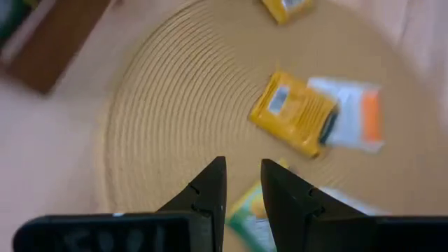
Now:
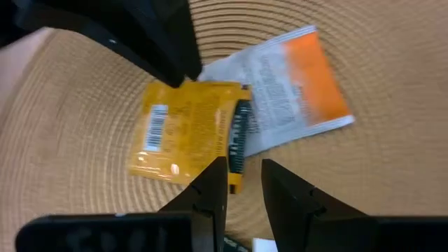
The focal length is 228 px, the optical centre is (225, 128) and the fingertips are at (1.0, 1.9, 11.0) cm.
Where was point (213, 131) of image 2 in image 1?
[315, 119]
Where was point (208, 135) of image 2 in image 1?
[311, 119]
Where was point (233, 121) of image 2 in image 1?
[327, 119]
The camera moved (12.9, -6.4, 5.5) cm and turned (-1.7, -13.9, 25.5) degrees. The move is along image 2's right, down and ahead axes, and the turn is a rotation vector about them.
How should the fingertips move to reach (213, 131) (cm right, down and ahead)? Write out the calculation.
In image 1: (315, 119)
Lens distortion: small
Without the rotation = (315, 119) rotated by (1.7, 13.9, -25.5) degrees = (369, 54)
Shift in x = 369 - 213 = 156 px
Pixels from centre = 369 - 225 = 144 px
Depth = (focal length * move right - pixels from centre * move ahead) / shift = (228 * 12.9 - 144 * 5.5) / 156 = (2941.2 - 792) / 156 = 2149.2 / 156 = 13.8 cm
Right of the camera = (x - centre x) * depth / focal length = (213 - 225) * 13.8 / 228 = -0.7 cm
Down from the camera = (y - centre y) * depth / focal length = (131 - 128) * 13.8 / 228 = 0.2 cm
From the fingertips = (right, down, depth) - fingertips = (-0.7, 0.2, 13.8) - (1.0, 1.9, 11.0) = (-1.7, -1.7, 2.8) cm
Would the fingertips close on that exact spot? no
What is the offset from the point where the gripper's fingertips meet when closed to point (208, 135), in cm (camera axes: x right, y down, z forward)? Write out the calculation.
In image 1: (311, 119)
Lens distortion: small
Without the rotation = (311, 119) rotated by (1.7, 13.9, -25.5) degrees = (364, 57)
Shift in x = 364 - 208 = 156 px
Pixels from centre = 364 - 225 = 139 px
Depth = (focal length * move right - pixels from centre * move ahead) / shift = (228 * 12.9 - 139 * 5.5) / 156 = (2941.2 - 764.5) / 156 = 2176.7 / 156 = 14.0 cm
Right of the camera = (x - centre x) * depth / focal length = (208 - 225) * 14.0 / 228 = -1.0 cm
Down from the camera = (y - centre y) * depth / focal length = (135 - 128) * 14.0 / 228 = 0.4 cm
From the fingertips = (right, down, depth) - fingertips = (-1.0, 0.4, 14.0) - (1.0, 1.9, 11.0) = (-2.0, -1.5, 3.0) cm
Would the fingertips close on that exact spot? no
